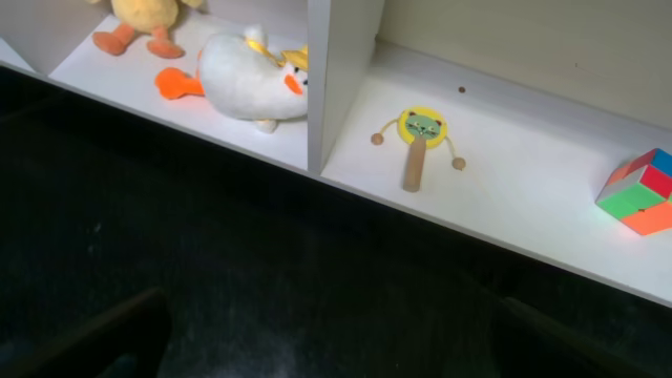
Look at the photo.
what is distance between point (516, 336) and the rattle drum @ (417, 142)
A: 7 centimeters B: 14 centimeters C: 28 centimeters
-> C
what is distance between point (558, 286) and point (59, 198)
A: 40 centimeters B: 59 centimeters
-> B
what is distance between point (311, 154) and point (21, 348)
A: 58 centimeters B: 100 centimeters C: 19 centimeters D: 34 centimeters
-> D
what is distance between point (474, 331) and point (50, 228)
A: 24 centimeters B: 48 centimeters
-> B
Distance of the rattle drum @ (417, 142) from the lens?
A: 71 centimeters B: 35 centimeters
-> B
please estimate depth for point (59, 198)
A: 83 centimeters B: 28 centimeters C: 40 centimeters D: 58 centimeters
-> C
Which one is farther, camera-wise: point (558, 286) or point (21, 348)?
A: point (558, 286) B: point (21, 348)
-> A
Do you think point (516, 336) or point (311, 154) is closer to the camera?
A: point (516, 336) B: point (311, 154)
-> A
